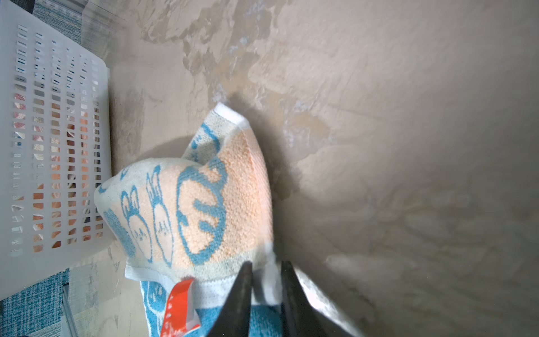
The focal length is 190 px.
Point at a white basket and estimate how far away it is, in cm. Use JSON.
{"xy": [55, 145], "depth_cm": 23.6}
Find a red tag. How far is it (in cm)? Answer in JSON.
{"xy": [182, 321], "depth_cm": 10.8}
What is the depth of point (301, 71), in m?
0.10
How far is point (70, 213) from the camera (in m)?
0.23
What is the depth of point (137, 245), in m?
0.18
